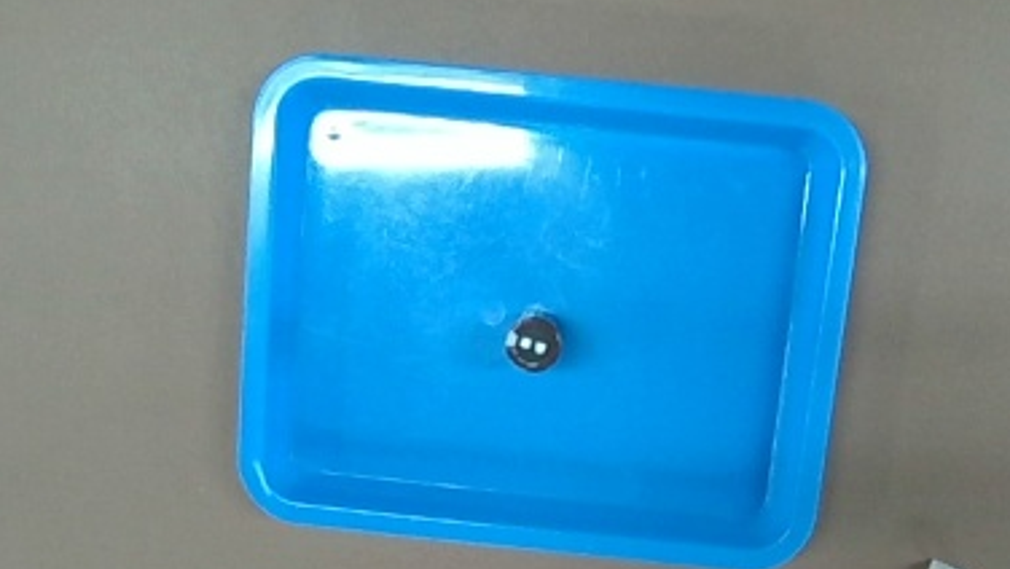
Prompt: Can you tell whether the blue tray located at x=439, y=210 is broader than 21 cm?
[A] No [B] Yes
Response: [B]

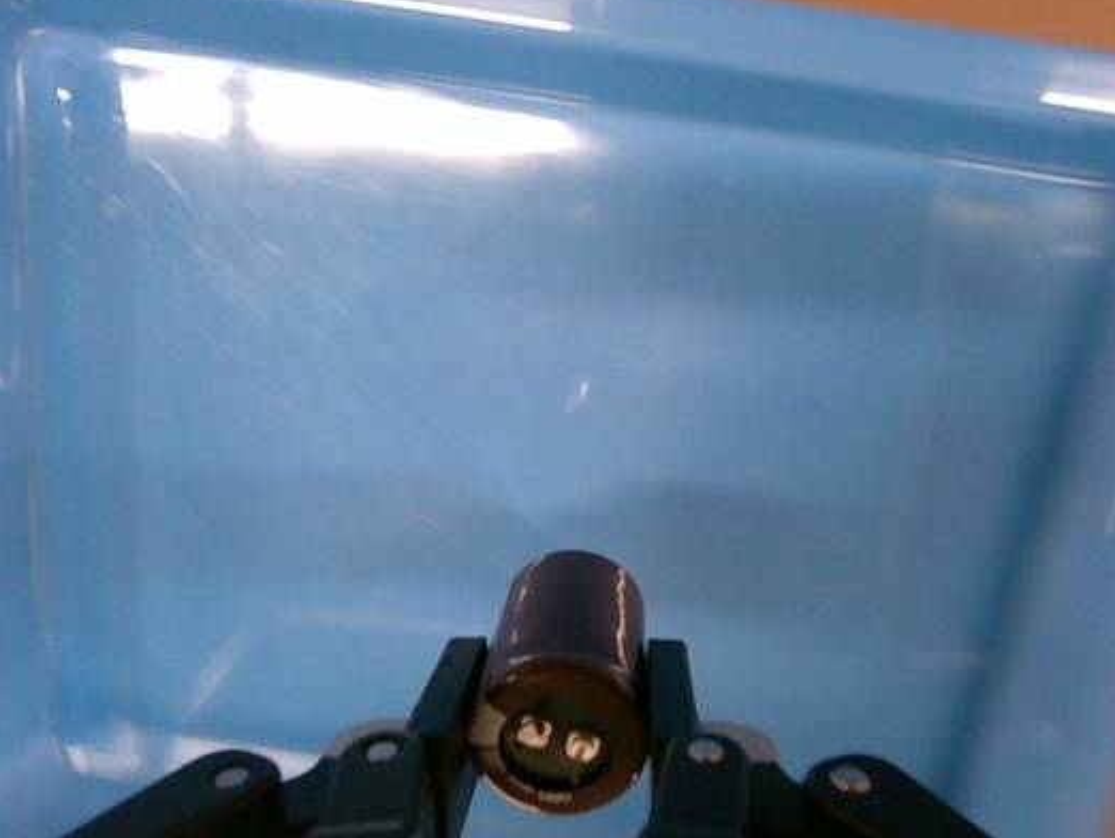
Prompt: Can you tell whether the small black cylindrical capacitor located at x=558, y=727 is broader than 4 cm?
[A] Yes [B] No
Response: [B]

